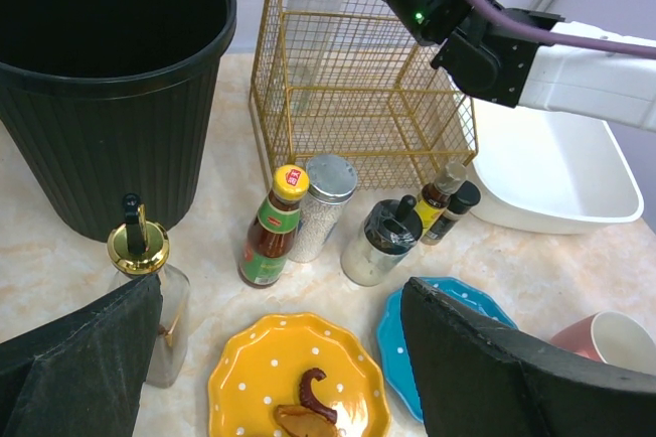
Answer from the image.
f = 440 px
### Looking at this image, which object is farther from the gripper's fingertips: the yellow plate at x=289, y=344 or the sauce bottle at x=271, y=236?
The yellow plate

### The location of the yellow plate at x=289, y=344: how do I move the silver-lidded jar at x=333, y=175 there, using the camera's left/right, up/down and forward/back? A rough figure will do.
5 centimeters to the left, then 19 centimeters down, then 4 centimeters forward

